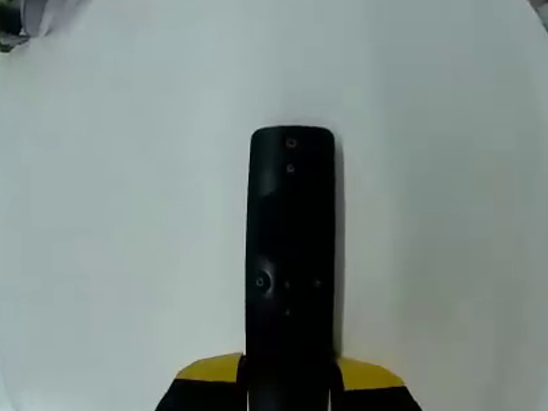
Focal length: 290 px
[request] Can you measure pixel column 132, row 290 to pixel column 215, row 49, in mm?
[reply] They're about 156 mm apart.
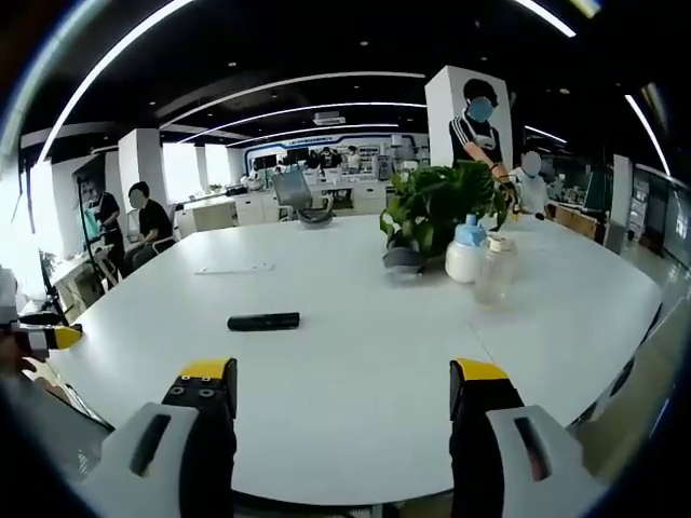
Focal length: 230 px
[request] Can you measure pixel column 435, row 157 to pixel column 379, row 373, in mm?
[reply] They're about 3364 mm apart.
